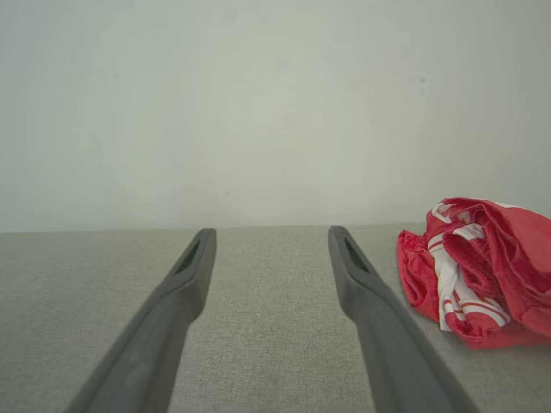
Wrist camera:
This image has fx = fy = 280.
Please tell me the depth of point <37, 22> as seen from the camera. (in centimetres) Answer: Approximately 55 centimetres.
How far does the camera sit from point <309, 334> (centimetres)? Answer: Maybe 24 centimetres.
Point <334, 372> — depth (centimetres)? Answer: I'd estimate 21 centimetres.
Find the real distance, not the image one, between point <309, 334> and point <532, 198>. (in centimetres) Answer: Straight line: 61 centimetres.
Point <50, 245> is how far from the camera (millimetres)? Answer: Close to 438 millimetres.
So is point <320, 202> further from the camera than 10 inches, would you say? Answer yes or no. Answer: yes
